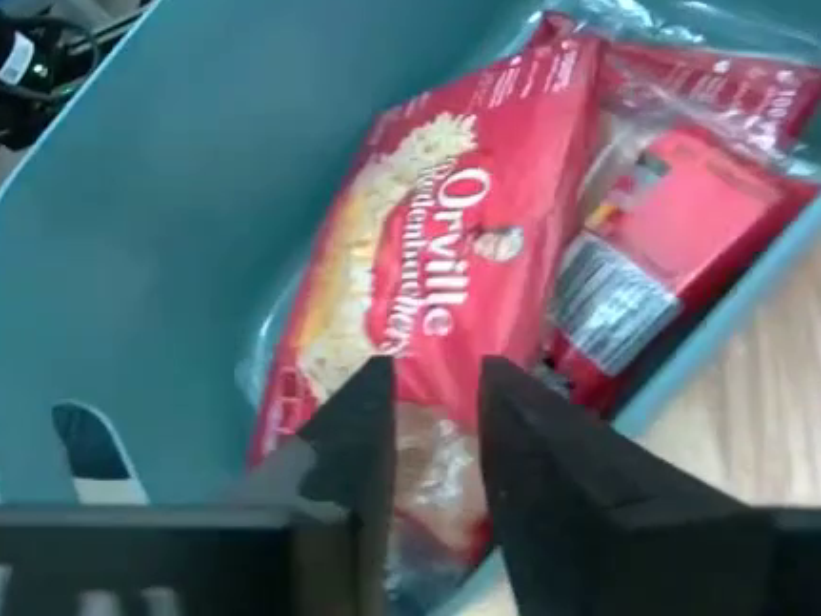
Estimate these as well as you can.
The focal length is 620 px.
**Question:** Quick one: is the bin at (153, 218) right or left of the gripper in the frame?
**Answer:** left

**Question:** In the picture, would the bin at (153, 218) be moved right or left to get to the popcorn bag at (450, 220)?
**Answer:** right

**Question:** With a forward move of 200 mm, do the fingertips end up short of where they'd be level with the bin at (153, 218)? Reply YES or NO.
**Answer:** NO

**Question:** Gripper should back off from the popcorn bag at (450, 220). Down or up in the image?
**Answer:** down

